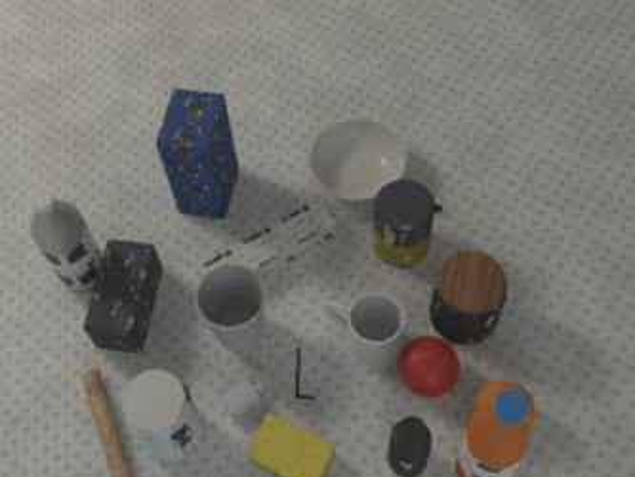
the mug located at [372, 325] behind the bottle located at [409, 447] (depth) (inches)	6.8
the bowl located at [355, 159] behind the plug located at [241, 397] (depth) (inches)	7.3
distance camera to pixel [155, 359] (inches)	43.9
pixel [241, 329] distance to camera (inches)	40.4
pixel [441, 214] depth from viewpoint (inches)	47.4
